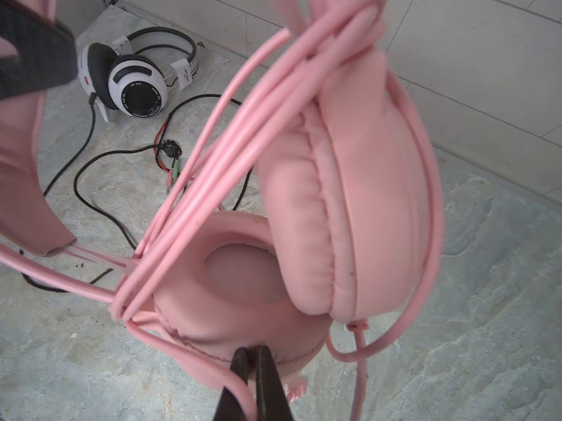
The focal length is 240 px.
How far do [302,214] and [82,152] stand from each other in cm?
53.7

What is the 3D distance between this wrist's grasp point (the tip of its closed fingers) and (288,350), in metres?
0.018

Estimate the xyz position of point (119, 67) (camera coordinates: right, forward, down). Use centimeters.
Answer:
(-27.1, 37.8, -22.3)

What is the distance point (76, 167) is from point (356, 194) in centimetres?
54.1

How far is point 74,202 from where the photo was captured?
389 millimetres

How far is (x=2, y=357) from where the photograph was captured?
29.8cm

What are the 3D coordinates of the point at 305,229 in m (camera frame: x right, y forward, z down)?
(0.007, 0.079, 0.006)

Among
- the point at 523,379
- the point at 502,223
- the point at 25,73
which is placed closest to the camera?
the point at 25,73

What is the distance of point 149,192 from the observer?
411mm

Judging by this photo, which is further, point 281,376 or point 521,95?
point 521,95

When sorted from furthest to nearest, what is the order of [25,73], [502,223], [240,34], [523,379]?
[240,34], [502,223], [523,379], [25,73]

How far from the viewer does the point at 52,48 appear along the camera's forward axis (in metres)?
0.076

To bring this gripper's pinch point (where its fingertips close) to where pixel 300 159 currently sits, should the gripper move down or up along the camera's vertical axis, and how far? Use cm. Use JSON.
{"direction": "up", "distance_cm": 7.0}

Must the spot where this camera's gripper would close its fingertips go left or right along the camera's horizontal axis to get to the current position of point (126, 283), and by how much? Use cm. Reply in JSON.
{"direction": "left", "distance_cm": 5.6}

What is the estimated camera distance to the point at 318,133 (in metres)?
0.068

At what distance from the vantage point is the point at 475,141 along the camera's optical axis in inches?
19.30

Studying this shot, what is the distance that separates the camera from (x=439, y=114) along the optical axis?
48.0 cm

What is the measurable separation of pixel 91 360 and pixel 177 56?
578 mm

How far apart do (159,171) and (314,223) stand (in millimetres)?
431

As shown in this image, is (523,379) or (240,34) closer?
(523,379)

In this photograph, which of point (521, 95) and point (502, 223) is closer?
point (521, 95)

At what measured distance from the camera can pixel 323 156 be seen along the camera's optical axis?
0.070 meters

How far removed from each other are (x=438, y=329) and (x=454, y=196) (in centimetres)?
22.2

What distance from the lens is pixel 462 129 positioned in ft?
1.588

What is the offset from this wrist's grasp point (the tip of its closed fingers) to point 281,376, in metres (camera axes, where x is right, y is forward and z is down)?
(0.013, 0.007, 0.009)

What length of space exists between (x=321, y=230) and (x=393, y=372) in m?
0.386

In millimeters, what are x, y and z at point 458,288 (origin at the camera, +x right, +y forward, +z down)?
(281, 414, 120)
